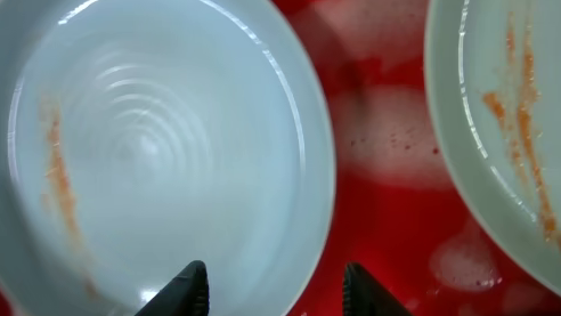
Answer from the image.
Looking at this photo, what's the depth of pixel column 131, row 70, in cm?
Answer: 16.7
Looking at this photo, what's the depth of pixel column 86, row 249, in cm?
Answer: 18.5
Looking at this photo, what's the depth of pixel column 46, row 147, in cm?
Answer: 18.4
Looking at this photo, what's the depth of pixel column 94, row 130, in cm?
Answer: 17.6
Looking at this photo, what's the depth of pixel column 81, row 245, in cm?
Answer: 18.5
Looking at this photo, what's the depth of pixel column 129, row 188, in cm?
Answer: 17.5
